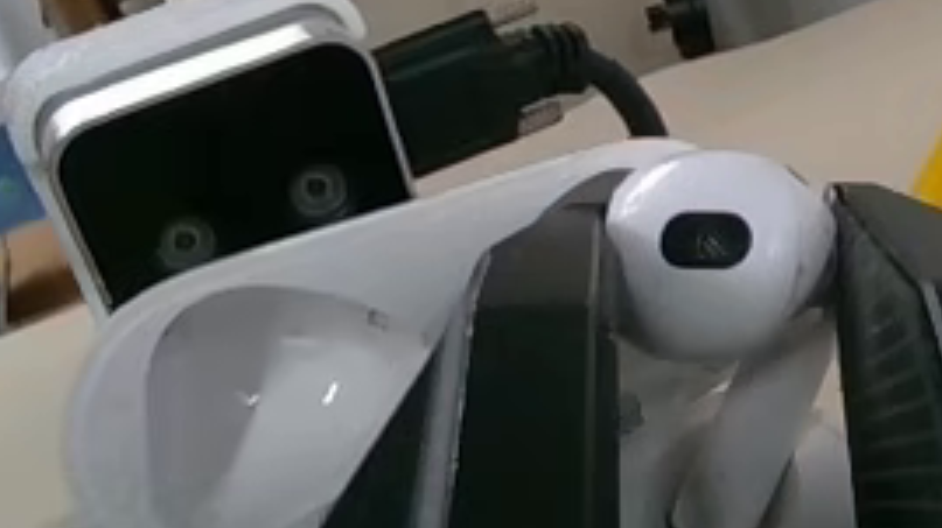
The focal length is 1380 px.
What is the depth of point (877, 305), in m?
0.083
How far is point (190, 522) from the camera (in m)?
0.118
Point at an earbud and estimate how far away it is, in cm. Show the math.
Location: (719, 239)
Opposite edges: (719, 152), (719, 361)
Span in the image = 361 - 152 = 209 px
Real span: about 1.5 cm
Depth = focal length * real span / span in the image = 1380 * 1.5 / 209 = 9.9 cm
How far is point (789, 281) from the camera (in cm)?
9.4
